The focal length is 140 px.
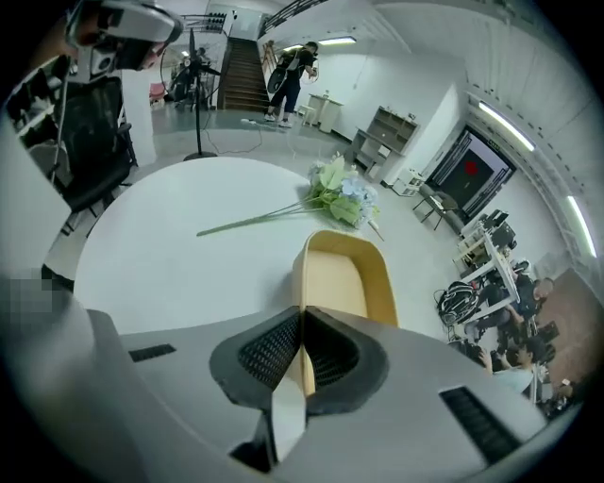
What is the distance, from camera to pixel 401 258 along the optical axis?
1479mm

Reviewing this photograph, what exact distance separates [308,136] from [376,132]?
1.456 m

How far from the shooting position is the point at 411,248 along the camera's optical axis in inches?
65.72

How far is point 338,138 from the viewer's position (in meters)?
3.013

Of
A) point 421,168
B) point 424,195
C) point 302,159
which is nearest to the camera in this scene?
point 302,159

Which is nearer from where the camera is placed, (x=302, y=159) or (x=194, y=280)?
(x=194, y=280)

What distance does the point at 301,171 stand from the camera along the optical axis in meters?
1.971

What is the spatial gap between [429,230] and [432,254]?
735 mm

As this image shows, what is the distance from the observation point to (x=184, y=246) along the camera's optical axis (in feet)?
0.789

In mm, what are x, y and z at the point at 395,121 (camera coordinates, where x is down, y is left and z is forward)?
(-2178, -1750, 1961)

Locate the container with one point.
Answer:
(343,273)

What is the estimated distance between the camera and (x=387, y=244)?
154.7cm

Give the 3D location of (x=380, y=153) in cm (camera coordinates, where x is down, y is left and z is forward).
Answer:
(-150.3, -140.0, 216.9)

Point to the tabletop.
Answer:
(160,255)

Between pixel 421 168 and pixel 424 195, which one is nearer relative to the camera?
pixel 421 168

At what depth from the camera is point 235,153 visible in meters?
1.803

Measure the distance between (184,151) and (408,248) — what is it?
128.09 inches

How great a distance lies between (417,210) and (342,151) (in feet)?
6.870

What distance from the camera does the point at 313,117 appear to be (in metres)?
2.936
